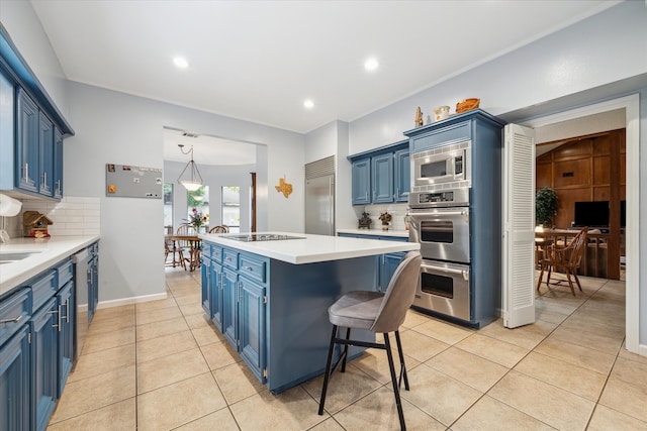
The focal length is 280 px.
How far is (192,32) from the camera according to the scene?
2512 millimetres

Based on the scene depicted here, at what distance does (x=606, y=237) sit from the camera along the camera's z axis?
4.91 meters

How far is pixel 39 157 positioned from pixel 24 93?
593mm

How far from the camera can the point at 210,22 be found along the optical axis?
2395 millimetres

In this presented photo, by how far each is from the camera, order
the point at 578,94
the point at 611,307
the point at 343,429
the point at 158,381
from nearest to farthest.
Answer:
the point at 343,429 < the point at 158,381 < the point at 578,94 < the point at 611,307

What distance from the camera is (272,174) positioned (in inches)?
192

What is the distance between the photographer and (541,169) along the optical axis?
22.7ft

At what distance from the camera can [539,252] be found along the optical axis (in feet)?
16.9

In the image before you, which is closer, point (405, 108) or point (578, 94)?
point (578, 94)

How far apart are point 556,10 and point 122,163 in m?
4.71

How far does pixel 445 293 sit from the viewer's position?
293cm

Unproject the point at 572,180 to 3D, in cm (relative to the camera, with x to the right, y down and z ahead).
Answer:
(559, -79, 628)

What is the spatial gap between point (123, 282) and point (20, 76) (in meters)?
2.47

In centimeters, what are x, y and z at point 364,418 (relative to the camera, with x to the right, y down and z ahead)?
(22, 110, 152)

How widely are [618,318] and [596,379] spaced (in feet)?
5.58

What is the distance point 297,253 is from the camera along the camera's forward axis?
1.39m

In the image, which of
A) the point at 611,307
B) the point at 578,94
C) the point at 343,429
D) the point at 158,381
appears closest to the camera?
the point at 343,429

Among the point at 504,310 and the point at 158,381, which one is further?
the point at 504,310

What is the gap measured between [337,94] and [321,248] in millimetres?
2811

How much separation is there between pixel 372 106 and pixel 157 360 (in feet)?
13.0

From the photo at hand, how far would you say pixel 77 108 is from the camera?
3.32 meters

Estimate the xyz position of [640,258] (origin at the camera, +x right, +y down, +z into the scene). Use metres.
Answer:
(2.48, 0.34, 2.19)
